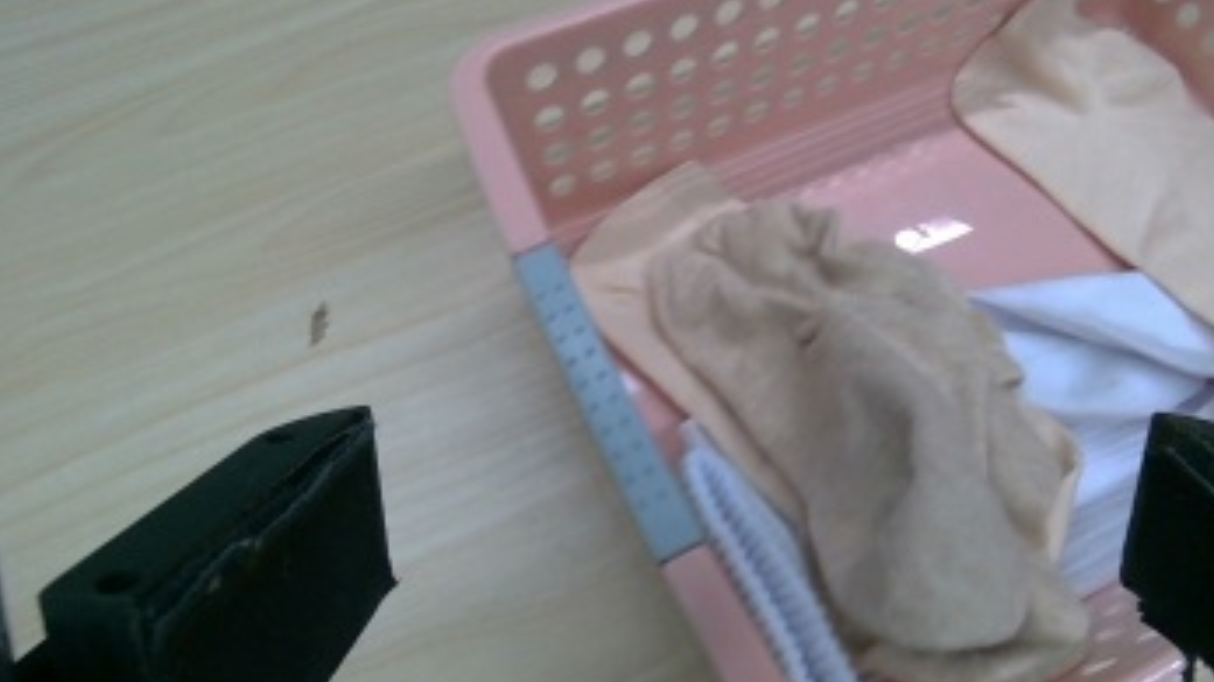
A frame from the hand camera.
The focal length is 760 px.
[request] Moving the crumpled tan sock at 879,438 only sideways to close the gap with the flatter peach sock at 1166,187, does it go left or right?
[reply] right
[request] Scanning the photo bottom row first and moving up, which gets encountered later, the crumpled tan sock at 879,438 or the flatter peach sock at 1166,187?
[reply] the flatter peach sock
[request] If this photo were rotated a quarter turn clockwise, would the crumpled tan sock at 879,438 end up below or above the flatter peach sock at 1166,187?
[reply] above
